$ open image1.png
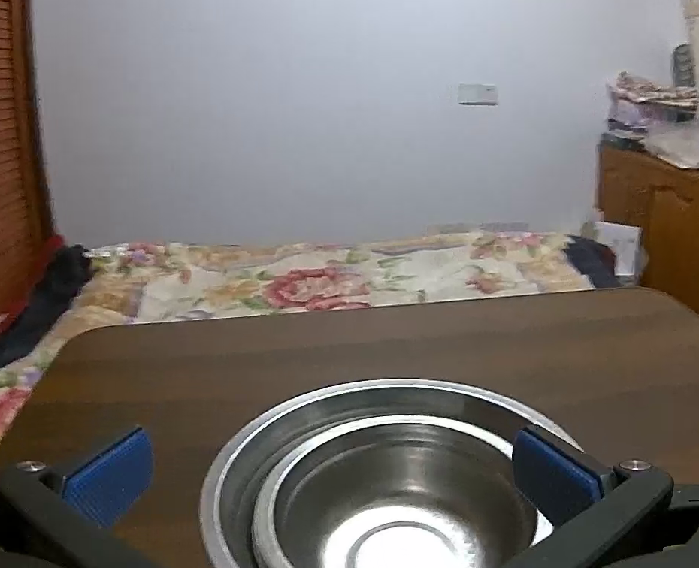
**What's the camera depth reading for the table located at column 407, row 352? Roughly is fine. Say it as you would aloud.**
fifty centimetres

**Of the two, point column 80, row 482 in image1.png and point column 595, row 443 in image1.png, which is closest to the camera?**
point column 80, row 482 in image1.png

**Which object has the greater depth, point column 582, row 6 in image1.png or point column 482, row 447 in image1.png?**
point column 582, row 6 in image1.png

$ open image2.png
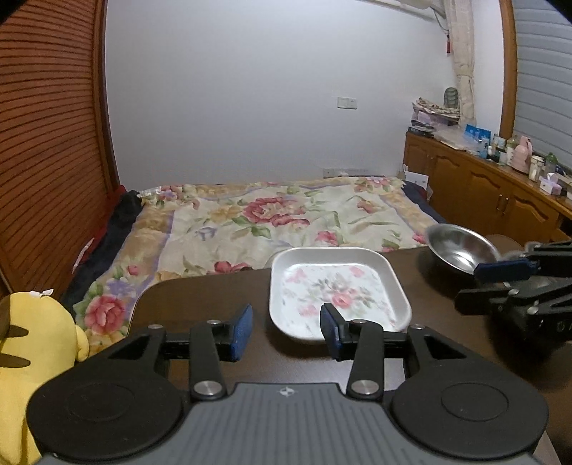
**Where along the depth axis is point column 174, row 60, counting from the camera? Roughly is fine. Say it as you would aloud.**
one hundred forty-four centimetres

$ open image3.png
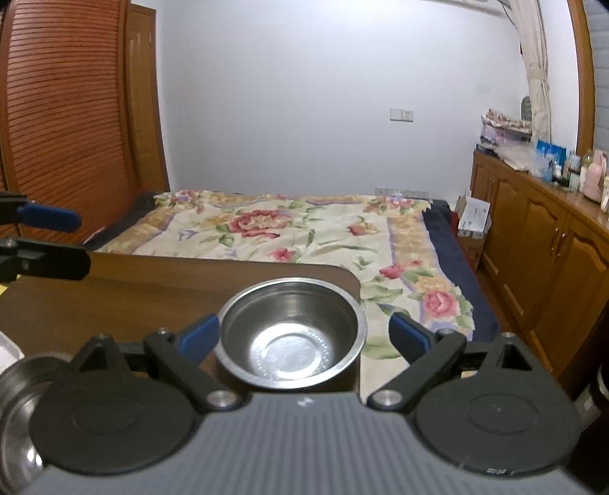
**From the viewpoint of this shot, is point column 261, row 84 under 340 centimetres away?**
yes

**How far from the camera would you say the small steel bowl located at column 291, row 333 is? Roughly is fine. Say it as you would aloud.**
twenty-seven centimetres

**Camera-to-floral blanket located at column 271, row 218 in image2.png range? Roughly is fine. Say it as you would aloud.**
one hundred six centimetres

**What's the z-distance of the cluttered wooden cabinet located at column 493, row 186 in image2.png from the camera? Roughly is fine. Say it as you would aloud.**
one hundred twenty-two centimetres

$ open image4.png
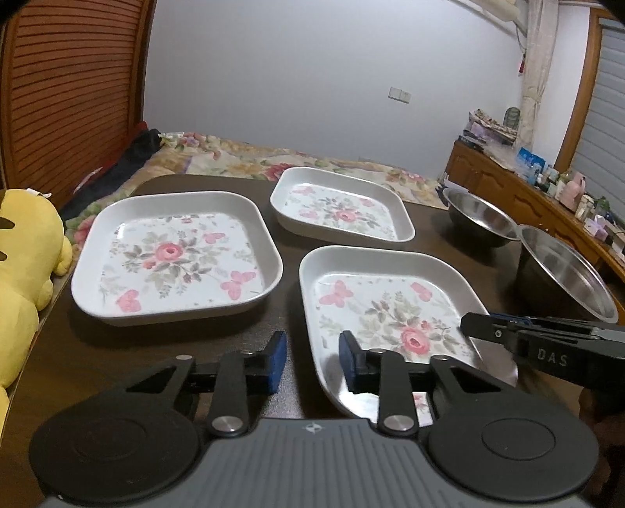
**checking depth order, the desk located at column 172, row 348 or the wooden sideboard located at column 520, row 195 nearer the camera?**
the desk

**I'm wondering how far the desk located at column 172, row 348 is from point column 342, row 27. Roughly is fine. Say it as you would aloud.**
two hundred seventeen centimetres

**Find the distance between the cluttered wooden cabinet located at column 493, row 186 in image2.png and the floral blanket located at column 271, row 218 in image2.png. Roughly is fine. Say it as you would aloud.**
one hundred thirty-four centimetres

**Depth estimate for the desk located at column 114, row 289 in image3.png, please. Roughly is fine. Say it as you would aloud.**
thirty-four centimetres

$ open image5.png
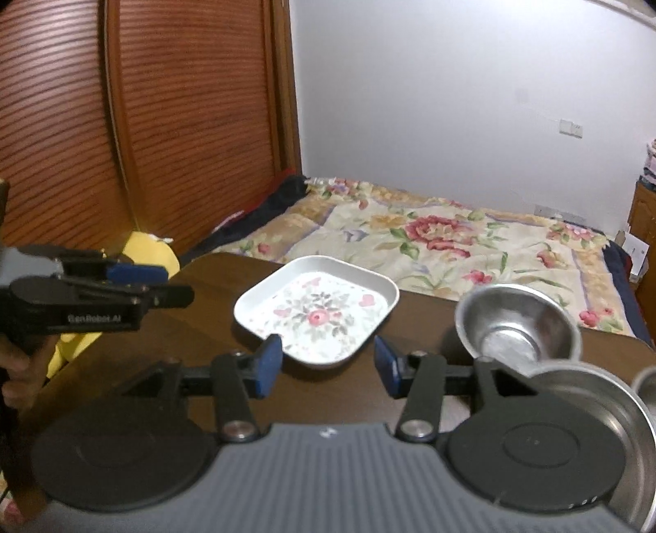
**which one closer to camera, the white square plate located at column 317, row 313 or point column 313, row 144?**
the white square plate located at column 317, row 313

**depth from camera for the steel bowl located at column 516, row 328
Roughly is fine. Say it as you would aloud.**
twenty-seven centimetres

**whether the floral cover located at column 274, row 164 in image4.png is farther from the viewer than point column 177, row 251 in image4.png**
yes

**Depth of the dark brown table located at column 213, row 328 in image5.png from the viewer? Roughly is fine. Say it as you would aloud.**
thirty-two centimetres

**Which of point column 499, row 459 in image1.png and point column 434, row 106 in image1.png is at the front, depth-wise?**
point column 499, row 459 in image1.png

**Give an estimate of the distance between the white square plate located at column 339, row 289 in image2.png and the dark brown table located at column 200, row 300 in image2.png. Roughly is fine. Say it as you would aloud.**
sixteen centimetres

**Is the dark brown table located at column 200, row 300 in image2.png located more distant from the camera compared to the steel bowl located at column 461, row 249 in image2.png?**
no

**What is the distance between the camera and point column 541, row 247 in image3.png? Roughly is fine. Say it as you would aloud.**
ninety-seven centimetres

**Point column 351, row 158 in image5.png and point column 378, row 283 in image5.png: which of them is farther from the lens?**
point column 351, row 158 in image5.png

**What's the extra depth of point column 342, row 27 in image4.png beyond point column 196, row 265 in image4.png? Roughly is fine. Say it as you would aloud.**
one hundred twenty-five centimetres

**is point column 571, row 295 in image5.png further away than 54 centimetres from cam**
yes

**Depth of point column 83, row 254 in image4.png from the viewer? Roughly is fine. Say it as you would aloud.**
sixteen centimetres

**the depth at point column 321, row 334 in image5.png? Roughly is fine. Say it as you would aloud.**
thirty centimetres

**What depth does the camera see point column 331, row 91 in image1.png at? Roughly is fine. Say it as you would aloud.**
two hundred eighteen centimetres

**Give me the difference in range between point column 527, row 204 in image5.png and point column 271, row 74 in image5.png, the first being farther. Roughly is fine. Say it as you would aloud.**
sixty-three centimetres

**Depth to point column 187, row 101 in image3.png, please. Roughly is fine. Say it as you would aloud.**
one hundred ninety-five centimetres

